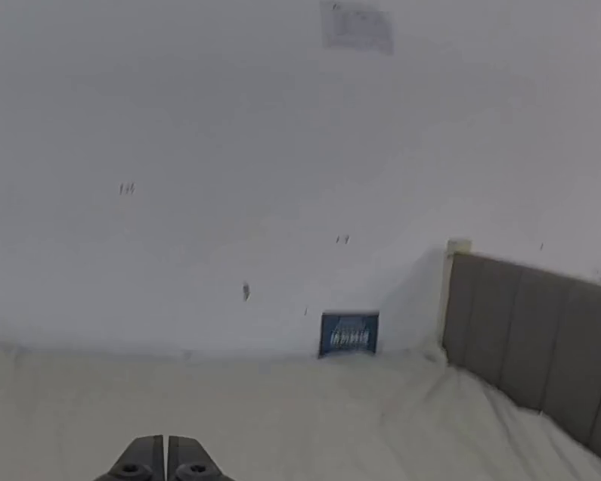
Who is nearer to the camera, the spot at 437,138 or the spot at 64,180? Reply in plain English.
The spot at 64,180 is the nearer one.
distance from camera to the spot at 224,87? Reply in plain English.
Roughly 1.13 m from the viewpoint.
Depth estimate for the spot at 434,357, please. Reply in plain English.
About 1.16 m from the camera.
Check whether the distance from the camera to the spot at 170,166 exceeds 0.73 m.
Yes.
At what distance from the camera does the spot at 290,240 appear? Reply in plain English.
About 1.20 m from the camera.
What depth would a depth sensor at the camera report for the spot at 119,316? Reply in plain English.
The camera is 1.12 m from the spot at 119,316.
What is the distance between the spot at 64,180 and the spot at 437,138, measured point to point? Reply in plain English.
Around 1.10 m, point to point.
